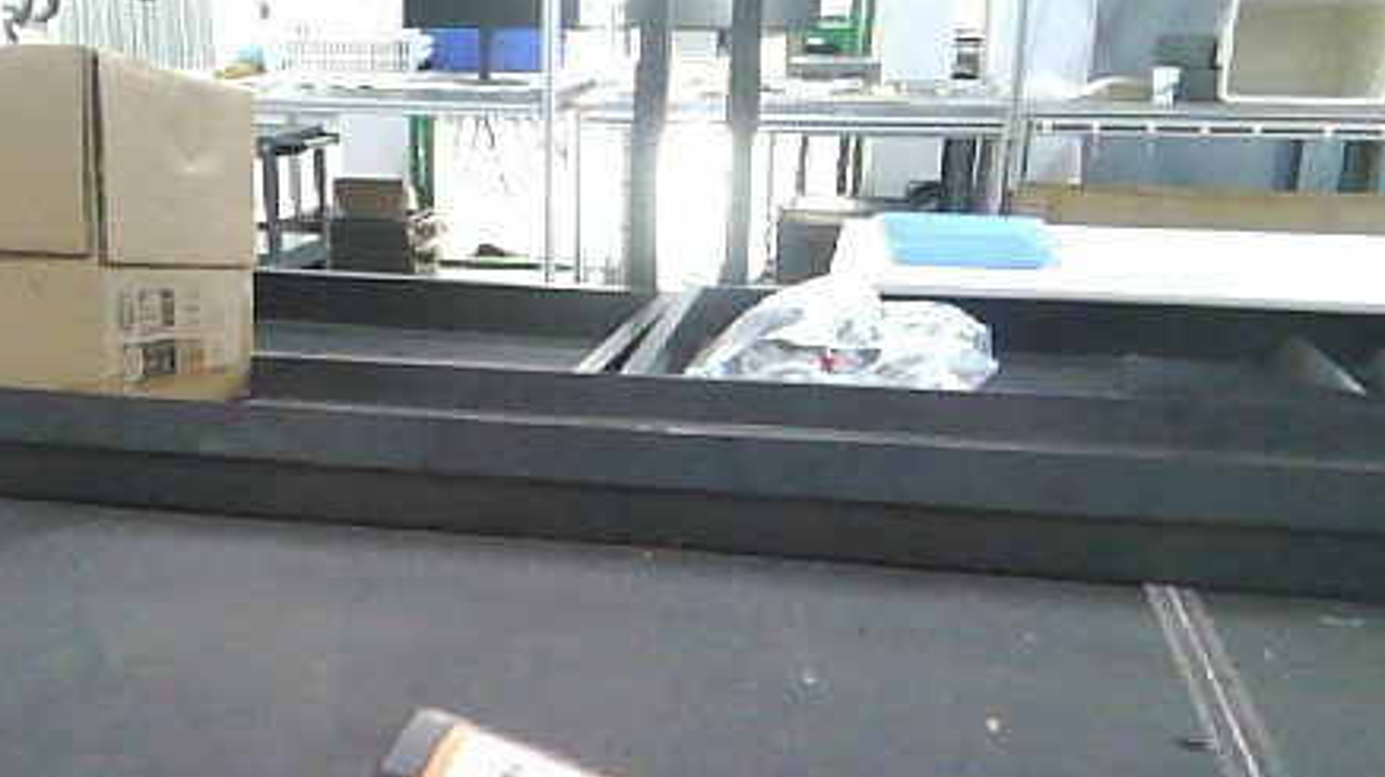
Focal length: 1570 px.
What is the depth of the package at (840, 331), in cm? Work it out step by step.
Real span ≈ 27.5 cm
Opposite edges: (732, 326), (989, 339)
Span in pixels = √((989 - 732)² + (339 - 326)²) = 257 px
Distance = focal length × real span / span in pixels = 1570 × 27.5 / 257 = 168.0 cm
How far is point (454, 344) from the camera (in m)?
1.823
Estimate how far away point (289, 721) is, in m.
0.764
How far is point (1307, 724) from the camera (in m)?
0.755
